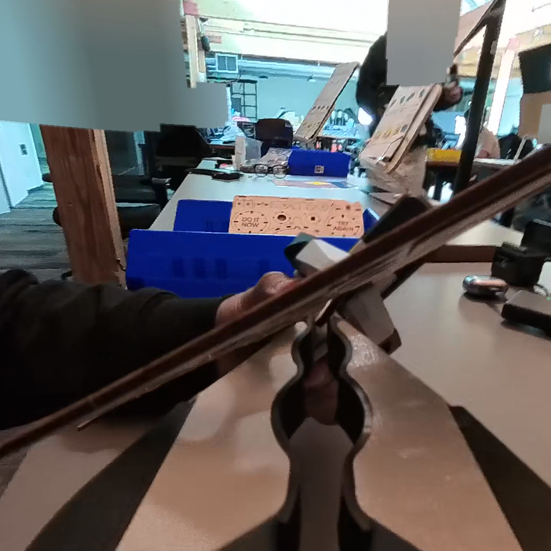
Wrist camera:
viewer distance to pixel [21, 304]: 14.6in
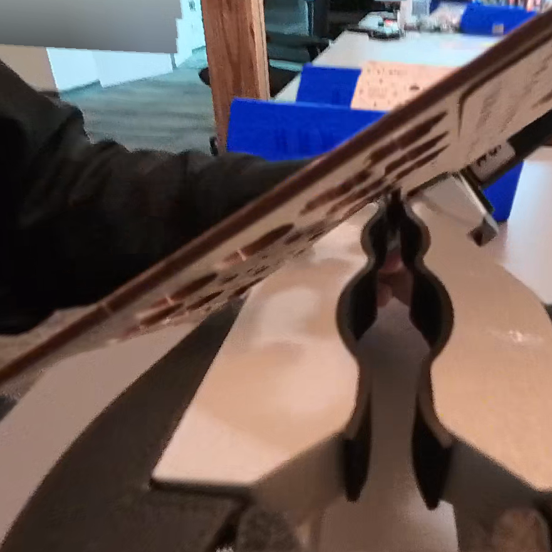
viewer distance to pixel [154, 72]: 201.9in
